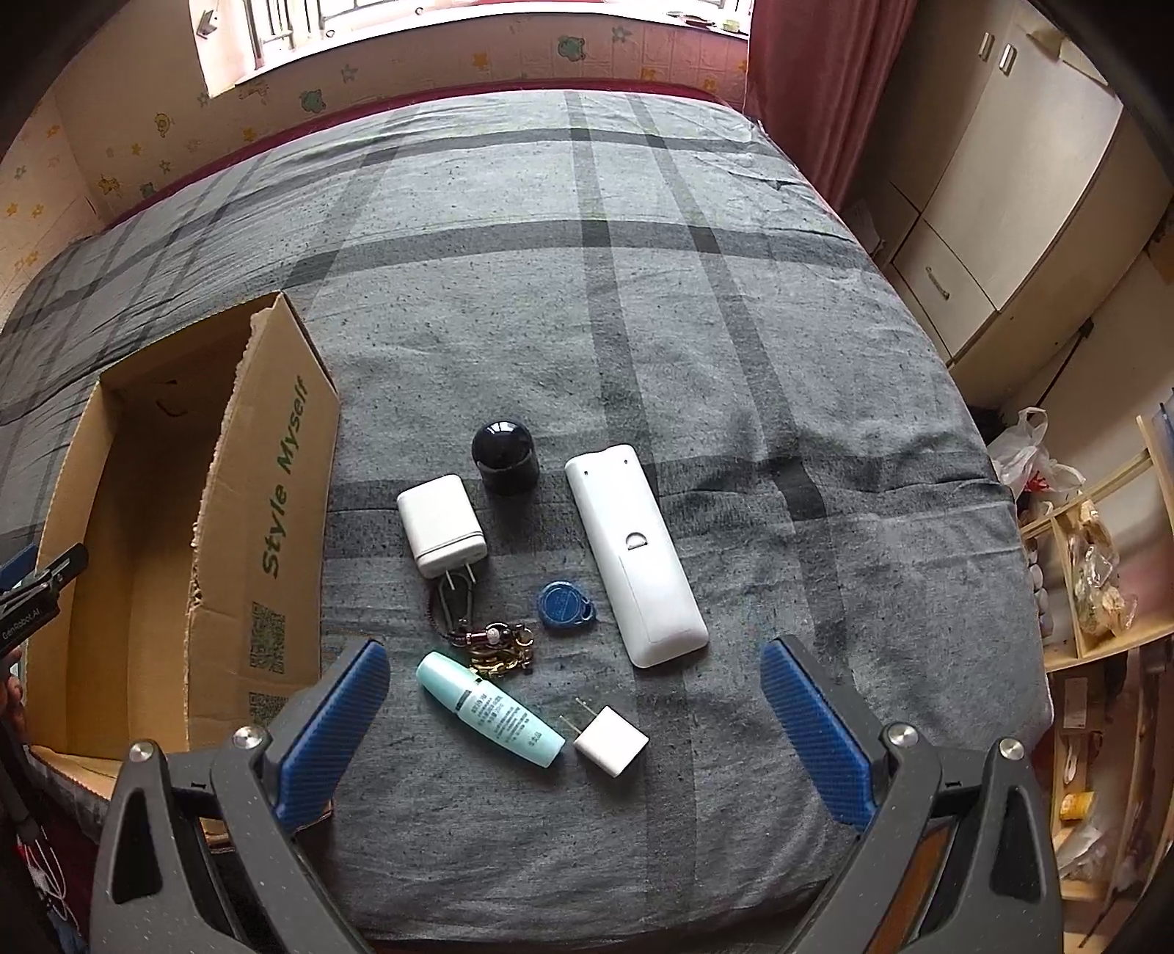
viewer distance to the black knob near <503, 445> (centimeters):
25.6
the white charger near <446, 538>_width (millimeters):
41
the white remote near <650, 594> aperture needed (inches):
1.7
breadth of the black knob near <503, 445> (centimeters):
3.5
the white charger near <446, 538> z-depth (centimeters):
24.5
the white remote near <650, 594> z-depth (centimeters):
24.1
